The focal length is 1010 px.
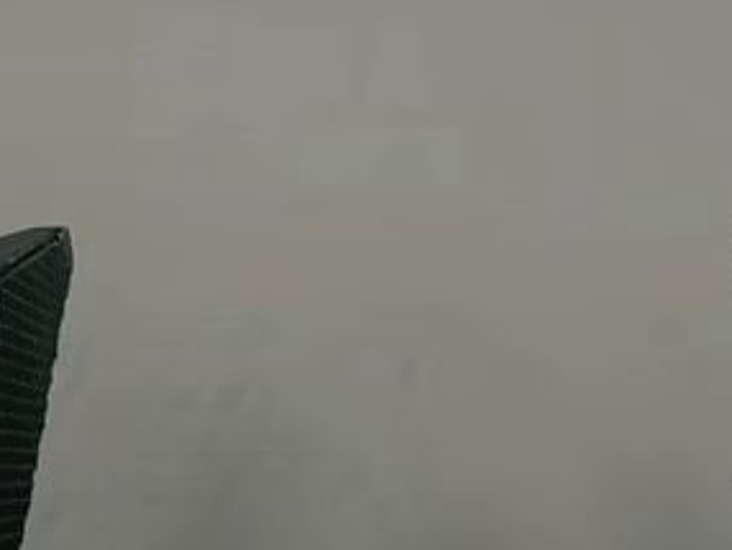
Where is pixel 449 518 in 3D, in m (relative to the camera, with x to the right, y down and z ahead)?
(0.013, 0.037, 0.164)

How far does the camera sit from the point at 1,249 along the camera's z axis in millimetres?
90

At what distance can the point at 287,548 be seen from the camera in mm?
159

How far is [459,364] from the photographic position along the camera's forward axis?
0.634ft

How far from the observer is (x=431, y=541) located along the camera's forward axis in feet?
0.53

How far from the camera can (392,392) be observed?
188 millimetres

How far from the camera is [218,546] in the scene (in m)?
0.16

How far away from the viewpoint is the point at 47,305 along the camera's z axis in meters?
0.10

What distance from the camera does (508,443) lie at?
0.18 metres

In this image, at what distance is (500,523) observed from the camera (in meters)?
0.16
